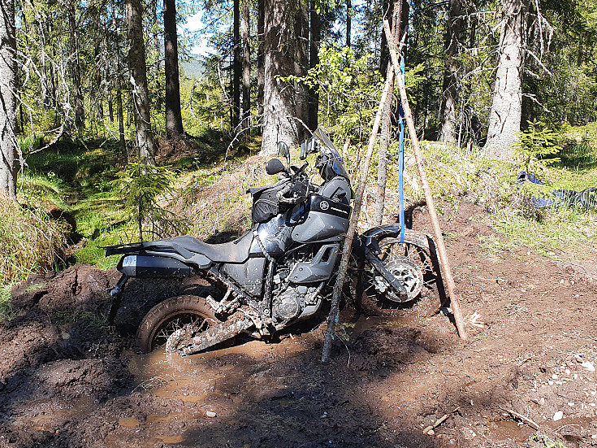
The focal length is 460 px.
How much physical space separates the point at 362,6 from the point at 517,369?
20980 mm

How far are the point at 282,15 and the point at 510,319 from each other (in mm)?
6958

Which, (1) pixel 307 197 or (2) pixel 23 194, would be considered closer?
(1) pixel 307 197

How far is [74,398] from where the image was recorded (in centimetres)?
344

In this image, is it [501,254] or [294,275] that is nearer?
[294,275]

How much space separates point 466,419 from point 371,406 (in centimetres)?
63

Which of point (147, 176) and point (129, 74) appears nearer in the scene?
point (147, 176)

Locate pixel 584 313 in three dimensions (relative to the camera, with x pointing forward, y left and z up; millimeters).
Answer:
(4172, -2575, -805)

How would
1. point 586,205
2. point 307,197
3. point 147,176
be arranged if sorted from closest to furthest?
point 307,197
point 147,176
point 586,205

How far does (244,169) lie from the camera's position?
891cm

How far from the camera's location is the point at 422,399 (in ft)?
10.7

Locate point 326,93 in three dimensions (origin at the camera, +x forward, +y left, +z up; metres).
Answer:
(7.68, -0.47, 2.17)

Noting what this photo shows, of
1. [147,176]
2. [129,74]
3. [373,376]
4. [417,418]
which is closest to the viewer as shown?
[417,418]

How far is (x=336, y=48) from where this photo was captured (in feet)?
23.6

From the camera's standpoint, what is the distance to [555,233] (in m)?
6.65

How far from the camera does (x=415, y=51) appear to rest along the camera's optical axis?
15068mm

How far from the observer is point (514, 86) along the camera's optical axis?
919cm

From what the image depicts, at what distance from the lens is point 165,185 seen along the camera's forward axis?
590cm

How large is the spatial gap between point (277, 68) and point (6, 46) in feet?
15.0

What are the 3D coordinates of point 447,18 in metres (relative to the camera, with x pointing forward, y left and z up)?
(12.87, -4.16, 5.72)

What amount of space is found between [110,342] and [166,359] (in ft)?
2.12

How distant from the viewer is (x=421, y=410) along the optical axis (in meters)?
3.14

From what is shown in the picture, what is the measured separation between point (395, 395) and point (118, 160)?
11.0 m
